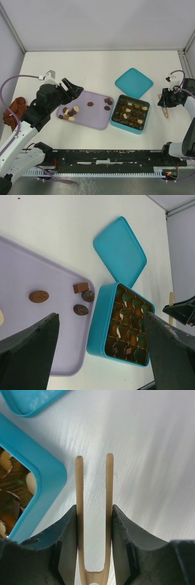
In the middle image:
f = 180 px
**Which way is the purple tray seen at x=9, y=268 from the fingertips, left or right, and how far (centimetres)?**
16.6 centimetres to the left

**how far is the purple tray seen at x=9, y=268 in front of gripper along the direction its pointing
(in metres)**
approx. 0.155 metres

